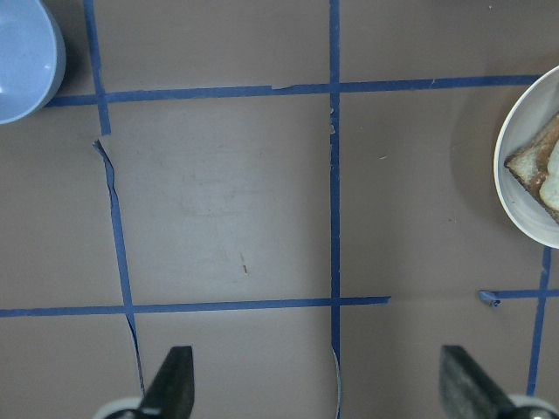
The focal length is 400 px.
(1) what is distance of the spot at column 245, row 320 to the camera
[centimeters]
Solution: 47.5 cm
(2) How far from the camera would you say the spot at column 193, row 323 is? [centimeters]
Solution: 47.6 cm
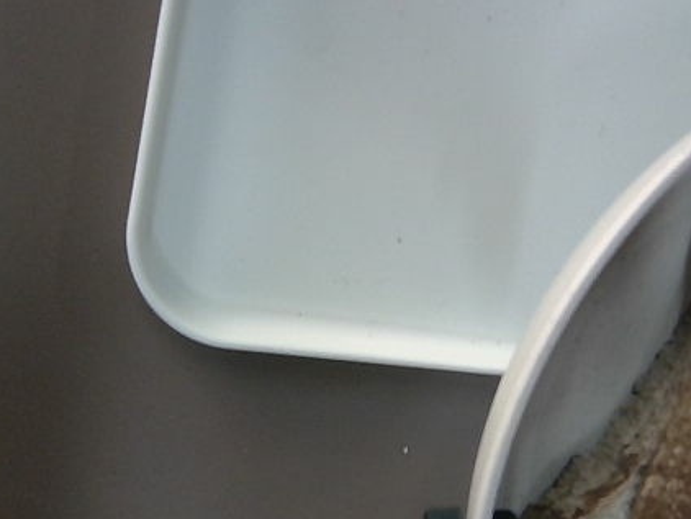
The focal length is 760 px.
(3) what is distance of the spot at column 357, row 35 to the camera
[centimeters]
Solution: 23.4 cm
(4) How far from the camera would you say the spot at column 567, row 433 is? [centimeters]
Solution: 17.3 cm
